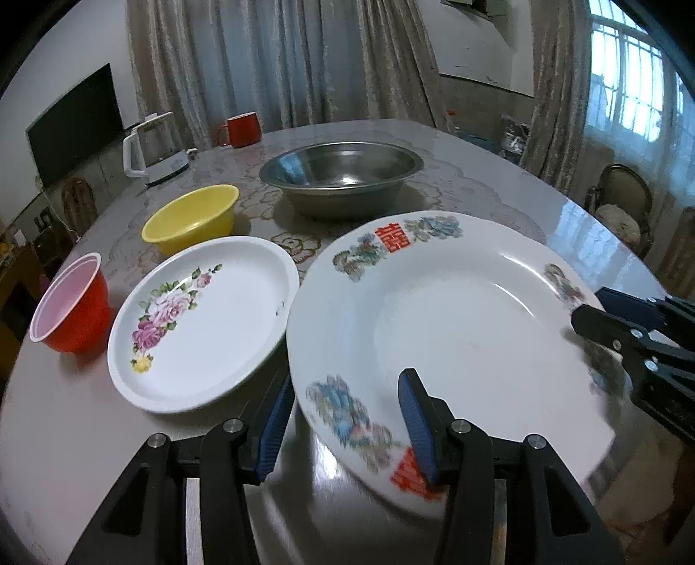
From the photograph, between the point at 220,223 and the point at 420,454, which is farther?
the point at 220,223

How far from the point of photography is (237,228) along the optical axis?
0.888 ft

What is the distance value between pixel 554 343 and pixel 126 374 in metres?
0.283

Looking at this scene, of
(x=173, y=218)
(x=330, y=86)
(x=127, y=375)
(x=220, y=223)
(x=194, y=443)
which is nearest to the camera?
(x=194, y=443)

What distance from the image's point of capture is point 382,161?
29.6cm

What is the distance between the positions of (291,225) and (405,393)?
21.4 cm

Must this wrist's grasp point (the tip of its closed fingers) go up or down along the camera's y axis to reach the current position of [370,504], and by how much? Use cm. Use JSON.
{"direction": "down", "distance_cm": 6.0}

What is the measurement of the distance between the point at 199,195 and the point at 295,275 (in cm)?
21.1

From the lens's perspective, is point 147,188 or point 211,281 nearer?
point 211,281

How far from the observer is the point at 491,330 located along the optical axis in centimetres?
15.1

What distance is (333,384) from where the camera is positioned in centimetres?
10.7

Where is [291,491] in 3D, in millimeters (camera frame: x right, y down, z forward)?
(-26, 92, 104)

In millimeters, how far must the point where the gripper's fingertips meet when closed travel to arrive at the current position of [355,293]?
46

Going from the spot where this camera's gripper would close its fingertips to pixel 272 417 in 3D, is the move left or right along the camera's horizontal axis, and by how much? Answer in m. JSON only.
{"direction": "left", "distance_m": 0.024}

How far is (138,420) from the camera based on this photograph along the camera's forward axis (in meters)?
0.125

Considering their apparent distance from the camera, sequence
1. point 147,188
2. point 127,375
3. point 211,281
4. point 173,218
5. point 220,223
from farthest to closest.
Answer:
point 147,188, point 173,218, point 220,223, point 211,281, point 127,375

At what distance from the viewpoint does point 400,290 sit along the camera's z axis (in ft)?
0.546

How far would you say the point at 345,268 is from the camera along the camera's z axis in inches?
6.17

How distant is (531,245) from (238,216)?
30.6 centimetres

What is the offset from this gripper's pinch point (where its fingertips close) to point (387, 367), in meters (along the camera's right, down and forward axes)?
(0.022, -0.002, 0.005)

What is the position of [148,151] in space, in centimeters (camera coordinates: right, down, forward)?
(-46.7, -35.9, 42.5)

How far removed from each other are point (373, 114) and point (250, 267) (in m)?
1.815

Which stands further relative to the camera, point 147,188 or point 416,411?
point 147,188

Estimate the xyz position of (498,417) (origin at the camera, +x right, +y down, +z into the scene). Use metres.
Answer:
(0.080, 0.060, 0.115)

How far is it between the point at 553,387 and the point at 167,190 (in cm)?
65.0

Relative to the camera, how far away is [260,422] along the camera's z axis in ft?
0.257

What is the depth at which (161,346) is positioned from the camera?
159 millimetres
